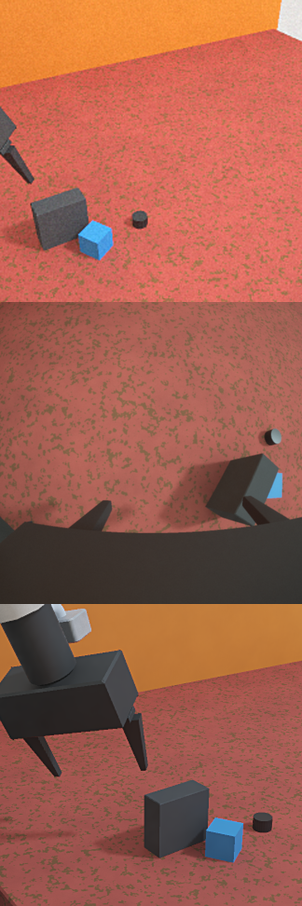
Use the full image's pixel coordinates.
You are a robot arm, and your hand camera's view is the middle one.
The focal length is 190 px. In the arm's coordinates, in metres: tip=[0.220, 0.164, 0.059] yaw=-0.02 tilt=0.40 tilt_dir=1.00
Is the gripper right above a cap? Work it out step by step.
Cap: at (272, 436)
Spot straight below the gripper: (158, 497)
Gap right in the image ≈ 0.149 m
Gap up in the image ≈ 0.066 m
Image right, in the arm's axes = (cos(yaw), sin(yaw)) = (cos(-0.02), sin(-0.02)) = (1.000, -0.020)
Image up, in the arm's axes = (-sin(yaw), cos(yaw)) = (0.020, 1.000)
Move = gap right × image right + gap up × image up = 0.149 × (1.000, -0.020) + 0.066 × (0.020, 1.000) = (0.150, 0.063) m
Target = tip + move = (0.220, 0.164) + (0.150, 0.063) = (0.370, 0.227) m
Length of the move = √(0.150² + 0.063²) = 0.163 m
Lined up (within 0.02 m)? 0.163 ≥ 0.02, so no
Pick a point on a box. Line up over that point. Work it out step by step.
Box: at (241, 484)
Spot straight below the gripper: (158, 497)
Gap right in the image ≈ 0.068 m
Gap up in the image ≈ 0.011 m
Image right, in the arm's axes = (cos(yaw), sin(yaw)) = (cos(-0.02), sin(-0.02)) = (1.000, -0.020)
Image up, in the arm's axes = (-sin(yaw), cos(yaw)) = (0.020, 1.000)
Move = gap right × image right + gap up × image up = 0.068 × (1.000, -0.020) + 0.011 × (0.020, 1.000) = (0.068, 0.010) m
Target = tip + move = (0.220, 0.164) + (0.068, 0.010) = (0.288, 0.174) m
Length of the move = √(0.068² + 0.010²) = 0.069 m
Already lined up (within 0.02 m)? 0.069 ≥ 0.02, so no
